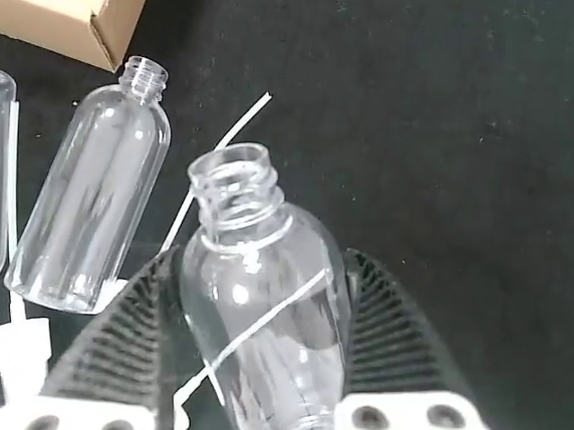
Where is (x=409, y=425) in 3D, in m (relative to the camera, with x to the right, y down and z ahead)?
(0.020, 0.034, 0.076)

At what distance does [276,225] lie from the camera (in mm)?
114

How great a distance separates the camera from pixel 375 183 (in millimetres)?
238

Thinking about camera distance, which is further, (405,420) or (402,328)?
(402,328)

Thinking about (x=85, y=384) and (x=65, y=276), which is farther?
(x=65, y=276)

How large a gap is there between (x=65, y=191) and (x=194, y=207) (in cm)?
5.9

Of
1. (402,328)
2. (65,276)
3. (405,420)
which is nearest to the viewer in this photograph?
(405,420)

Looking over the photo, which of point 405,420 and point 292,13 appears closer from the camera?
point 405,420

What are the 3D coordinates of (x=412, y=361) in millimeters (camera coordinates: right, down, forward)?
(24, 28, 90)

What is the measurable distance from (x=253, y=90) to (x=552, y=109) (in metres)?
0.164

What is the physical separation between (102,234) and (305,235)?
0.370 feet

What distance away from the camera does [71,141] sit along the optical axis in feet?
0.631

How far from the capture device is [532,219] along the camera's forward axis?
0.248m

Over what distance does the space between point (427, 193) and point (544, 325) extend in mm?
90

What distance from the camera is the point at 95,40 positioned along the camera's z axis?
0.612ft

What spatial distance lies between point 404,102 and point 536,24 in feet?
0.301

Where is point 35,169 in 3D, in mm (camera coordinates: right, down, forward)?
(-121, -22, 216)

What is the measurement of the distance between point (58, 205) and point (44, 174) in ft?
0.125

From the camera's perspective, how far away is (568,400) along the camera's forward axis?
24.1 centimetres

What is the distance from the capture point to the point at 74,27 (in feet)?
0.591

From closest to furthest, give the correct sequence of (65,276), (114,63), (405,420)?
(405,420)
(65,276)
(114,63)

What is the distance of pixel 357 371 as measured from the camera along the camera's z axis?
0.089m

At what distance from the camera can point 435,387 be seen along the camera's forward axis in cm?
8.4
